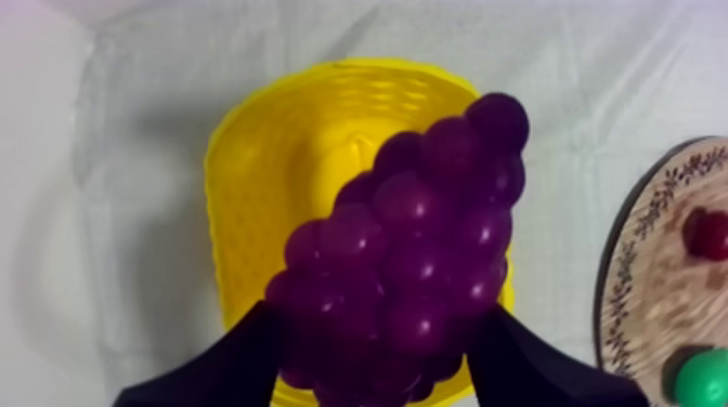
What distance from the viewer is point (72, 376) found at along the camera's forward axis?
1.177ft

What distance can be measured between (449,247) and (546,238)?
288mm

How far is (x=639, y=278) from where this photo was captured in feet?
1.103

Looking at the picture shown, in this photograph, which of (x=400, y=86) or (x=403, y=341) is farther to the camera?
(x=400, y=86)

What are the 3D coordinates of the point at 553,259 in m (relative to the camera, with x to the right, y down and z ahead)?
(0.173, 0.047, 0.354)

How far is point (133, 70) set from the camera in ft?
1.281

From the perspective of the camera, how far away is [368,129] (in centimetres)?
35.2

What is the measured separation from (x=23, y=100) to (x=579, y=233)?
22.62 inches

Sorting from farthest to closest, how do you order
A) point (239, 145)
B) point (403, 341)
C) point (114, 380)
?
1. point (114, 380)
2. point (239, 145)
3. point (403, 341)

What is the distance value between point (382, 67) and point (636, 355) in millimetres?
362

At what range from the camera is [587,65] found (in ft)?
1.145

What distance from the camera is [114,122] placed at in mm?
390

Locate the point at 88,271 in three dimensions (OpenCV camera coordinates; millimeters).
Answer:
(-305, 70, 388)

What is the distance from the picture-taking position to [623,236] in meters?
0.335

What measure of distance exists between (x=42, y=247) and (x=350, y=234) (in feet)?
1.377

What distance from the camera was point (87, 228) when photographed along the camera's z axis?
1.279ft

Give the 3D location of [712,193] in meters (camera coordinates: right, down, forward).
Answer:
(0.368, -0.015, 0.328)

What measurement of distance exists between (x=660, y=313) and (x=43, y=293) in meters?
0.641

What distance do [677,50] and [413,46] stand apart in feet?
0.972

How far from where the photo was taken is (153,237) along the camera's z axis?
0.384 metres

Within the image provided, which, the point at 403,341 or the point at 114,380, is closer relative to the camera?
the point at 403,341

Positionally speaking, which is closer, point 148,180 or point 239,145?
point 239,145

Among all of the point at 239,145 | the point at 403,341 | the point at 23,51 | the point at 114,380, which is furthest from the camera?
the point at 114,380
